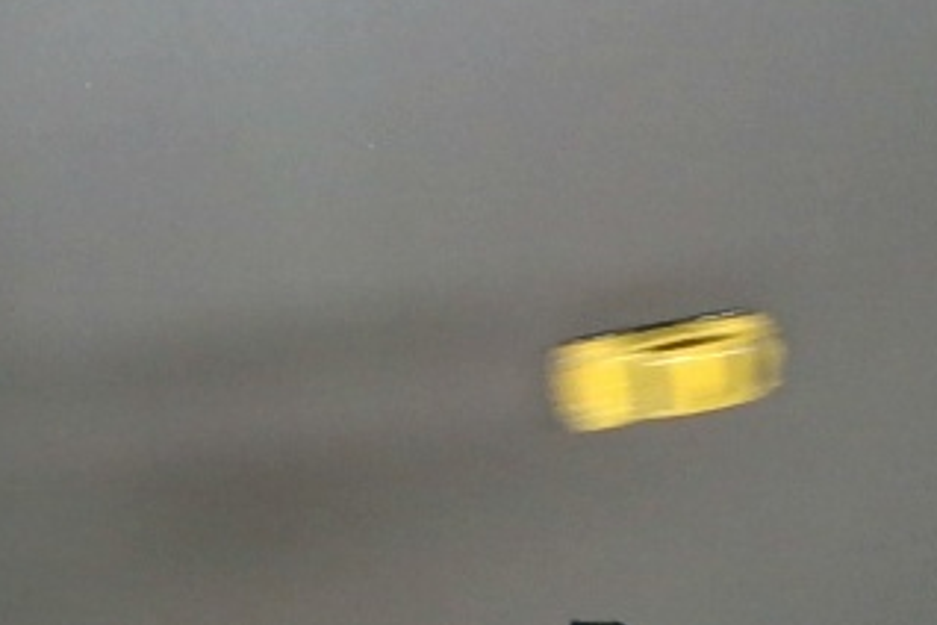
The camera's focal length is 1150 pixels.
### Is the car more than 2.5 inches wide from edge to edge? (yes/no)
no

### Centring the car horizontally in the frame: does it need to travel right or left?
left

